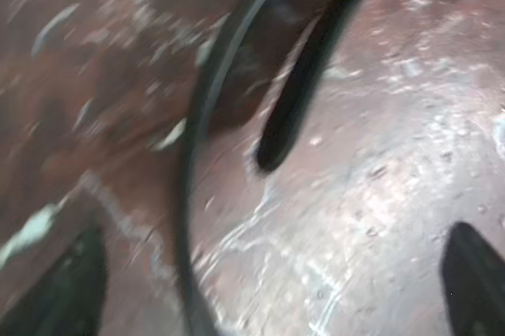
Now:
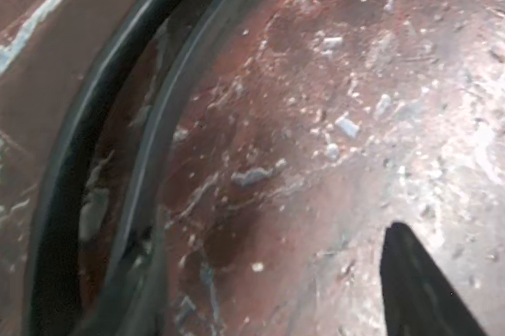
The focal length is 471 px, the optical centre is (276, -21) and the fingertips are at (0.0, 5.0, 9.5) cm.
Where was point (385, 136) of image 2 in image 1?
[434, 88]
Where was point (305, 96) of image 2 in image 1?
[387, 33]
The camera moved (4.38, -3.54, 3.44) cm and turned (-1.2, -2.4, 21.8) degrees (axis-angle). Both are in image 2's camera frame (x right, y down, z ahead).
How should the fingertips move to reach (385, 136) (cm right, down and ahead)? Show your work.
Match in image 1: (434, 88)
Lens distortion: small
With the camera's turn undone = (434, 88) rotated by (1.2, 2.4, -21.8) degrees = (483, 9)
Parallax in y = 9 − 136 = -127 px
Pixels from centre = 9 − (-21) = 30 px
Depth = (focal length × move down − pixels from centre × move ahead) ÷ parallax = (471 × (-3.54) − 30 × 3.44) ÷ (-127) = (-1667.34 − 103.2) ÷ (-127) = -1770.54 ÷ (-127) = 13.9 cm
Right of the camera ≈ 3.2 cm
Down from the camera ≈ 4.4 cm
Offset = (right, down, depth) − fingertips = (3.2, 4.4, 13.9) − (0.0, 5.0, 9.5) = (3.2, -0.6, 4.4) cm
Would the fingertips close on that exact spot? no
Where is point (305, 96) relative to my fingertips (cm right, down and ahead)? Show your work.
Match in image 1: (387, 33)
Lens distortion: small
With the camera's turn undone = (387, 33) rotated by (1.2, 2.4, -21.8) degrees = (418, -25)
Parallax in y = -25 − 96 = -121 px
Pixels from centre = -25 − (-21) = -4 px
Depth = (focal length × move down − pixels from centre × move ahead) ÷ parallax = (471 × (-3.54) − (-4) × 3.44) ÷ (-121) = (-1667.34 − (-13.76)) ÷ (-121) = -1653.58 ÷ (-121) = 13.7 cm
Right of the camera ≈ 0.8 cm
Down from the camera ≈ 3.2 cm
Offset = (right, down, depth) − fingertips = (0.8, 3.2, 13.7) − (0.0, 5.0, 9.5) = (0.8, -1.8, 4.2) cm
Would the fingertips close on that exact spot? no
